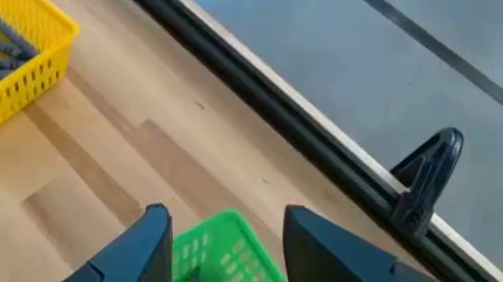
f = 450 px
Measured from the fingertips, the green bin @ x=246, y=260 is 7 inches away.
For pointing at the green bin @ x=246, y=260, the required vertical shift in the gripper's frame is down.
